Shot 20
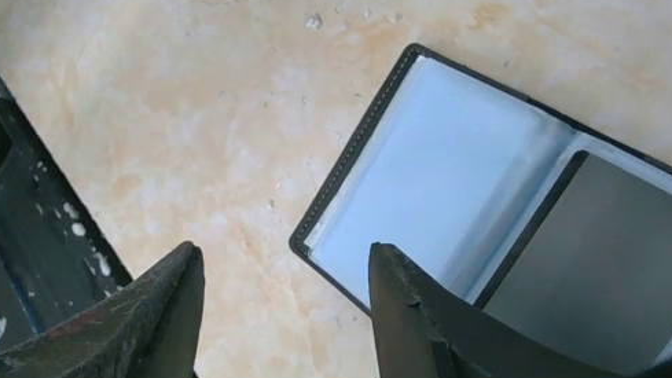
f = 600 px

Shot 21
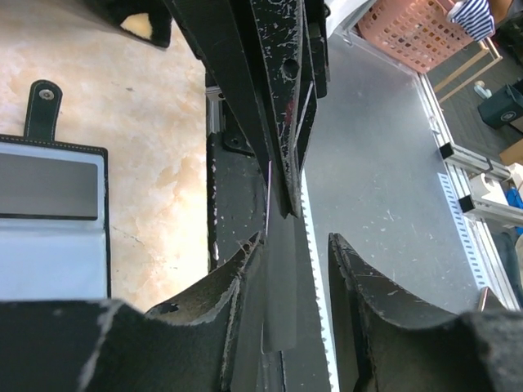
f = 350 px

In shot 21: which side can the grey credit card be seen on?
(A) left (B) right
A
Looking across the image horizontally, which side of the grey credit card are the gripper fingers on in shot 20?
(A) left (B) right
A
